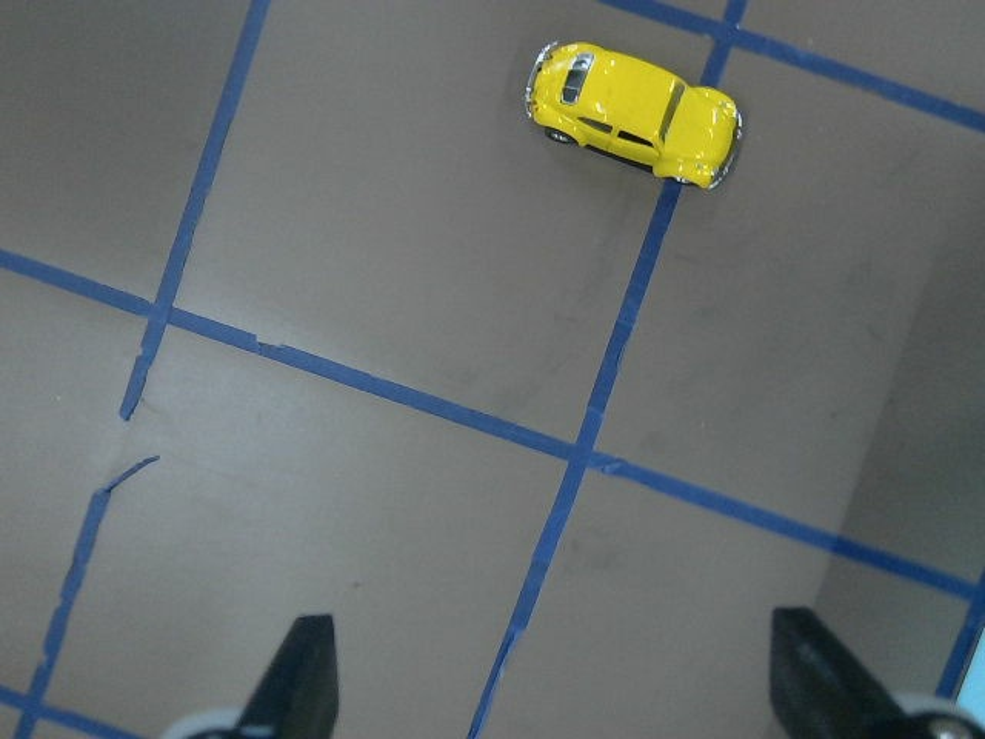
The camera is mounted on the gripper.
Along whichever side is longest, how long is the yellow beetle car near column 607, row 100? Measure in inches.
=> About 4.5 in.
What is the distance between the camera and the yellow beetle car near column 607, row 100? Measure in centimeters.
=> 35.3 cm or so.
